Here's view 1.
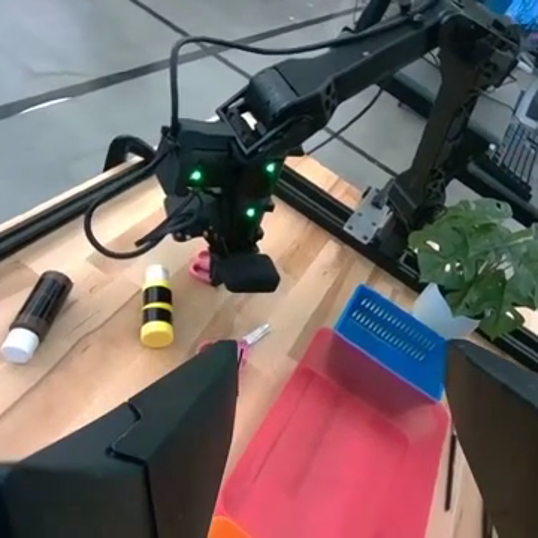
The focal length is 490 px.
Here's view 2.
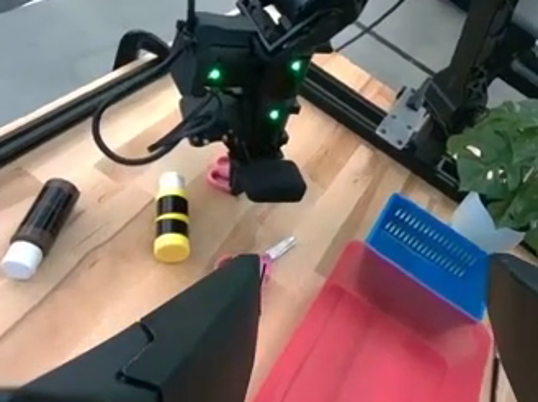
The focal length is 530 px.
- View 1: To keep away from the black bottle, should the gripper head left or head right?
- right
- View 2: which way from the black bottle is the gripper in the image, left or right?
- right
